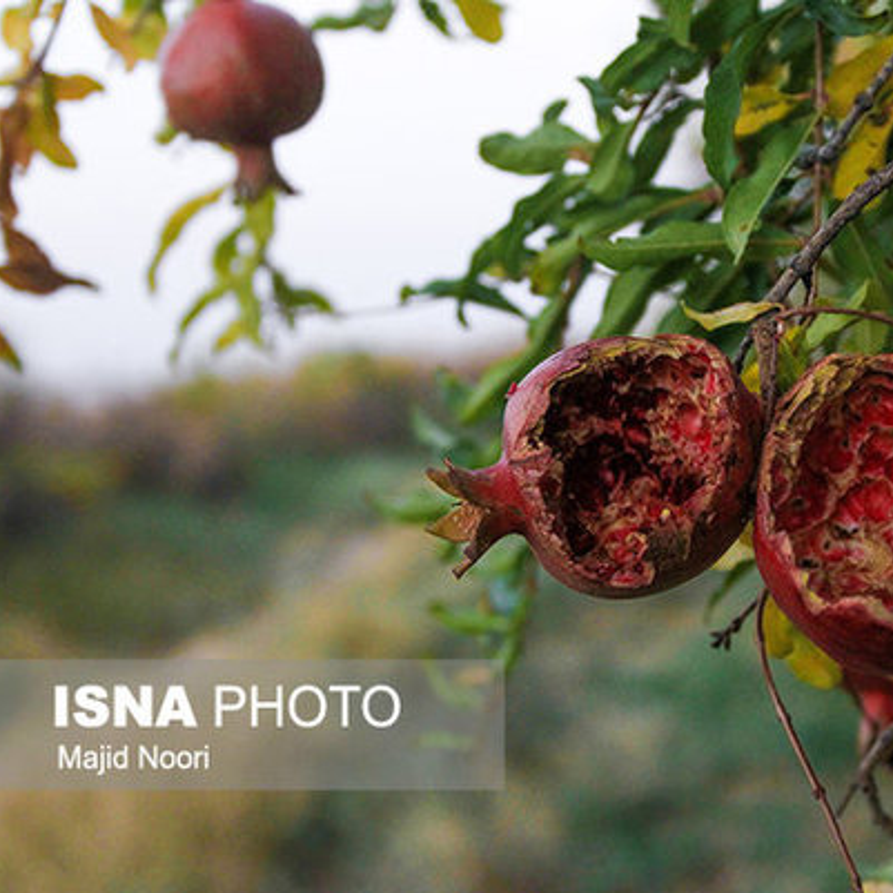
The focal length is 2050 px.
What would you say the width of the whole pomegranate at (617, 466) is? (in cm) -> 6.9 cm
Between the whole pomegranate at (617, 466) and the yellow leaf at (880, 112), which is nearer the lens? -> the whole pomegranate
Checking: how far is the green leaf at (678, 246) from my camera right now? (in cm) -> 66.8 cm
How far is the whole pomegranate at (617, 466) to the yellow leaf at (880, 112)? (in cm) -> 18.8 cm
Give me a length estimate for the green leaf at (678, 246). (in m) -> 0.068 m
